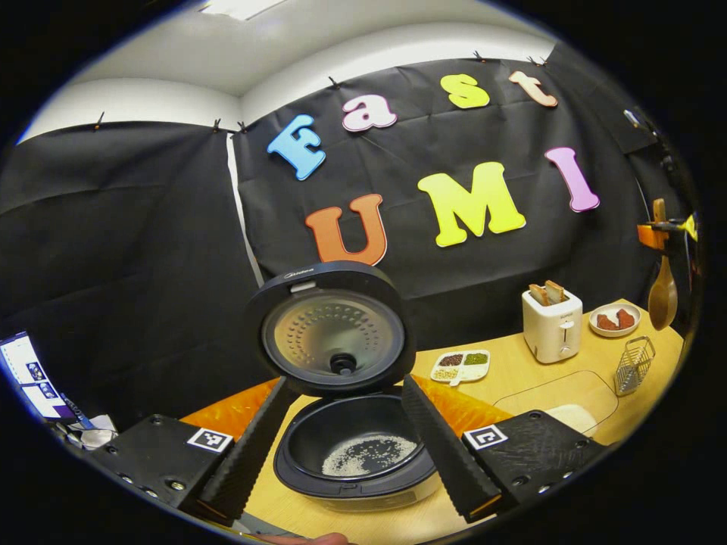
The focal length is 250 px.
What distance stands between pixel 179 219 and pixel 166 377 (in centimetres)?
69.8

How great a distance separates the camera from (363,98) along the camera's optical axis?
807mm

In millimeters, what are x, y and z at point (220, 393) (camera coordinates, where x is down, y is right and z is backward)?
(568, -576, -745)

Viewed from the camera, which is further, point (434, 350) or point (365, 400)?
point (434, 350)

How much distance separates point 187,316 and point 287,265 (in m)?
0.476

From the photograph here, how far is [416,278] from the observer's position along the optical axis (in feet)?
2.708

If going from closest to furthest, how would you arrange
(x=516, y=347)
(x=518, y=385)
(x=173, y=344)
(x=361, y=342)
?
(x=361, y=342) → (x=518, y=385) → (x=516, y=347) → (x=173, y=344)

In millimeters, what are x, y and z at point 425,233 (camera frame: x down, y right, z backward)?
(-154, 216, -814)

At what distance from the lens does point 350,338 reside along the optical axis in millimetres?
319

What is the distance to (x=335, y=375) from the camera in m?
0.341

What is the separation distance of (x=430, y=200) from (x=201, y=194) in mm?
931

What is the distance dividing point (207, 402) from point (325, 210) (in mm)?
1009

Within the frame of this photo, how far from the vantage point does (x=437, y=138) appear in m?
0.769

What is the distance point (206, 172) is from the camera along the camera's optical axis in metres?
0.832

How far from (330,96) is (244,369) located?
1472mm

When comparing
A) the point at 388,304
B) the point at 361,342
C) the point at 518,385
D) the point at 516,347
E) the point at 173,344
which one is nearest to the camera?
the point at 388,304

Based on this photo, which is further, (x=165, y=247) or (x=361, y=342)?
(x=165, y=247)

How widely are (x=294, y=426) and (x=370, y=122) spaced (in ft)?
3.642

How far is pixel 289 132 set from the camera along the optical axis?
2.954 feet

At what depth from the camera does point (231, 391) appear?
2.576ft

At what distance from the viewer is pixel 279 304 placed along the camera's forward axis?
27.4 centimetres

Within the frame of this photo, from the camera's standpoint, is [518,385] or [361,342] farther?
[518,385]

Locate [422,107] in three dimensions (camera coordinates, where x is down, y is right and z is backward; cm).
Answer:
(-77.9, 25.8, -76.6)
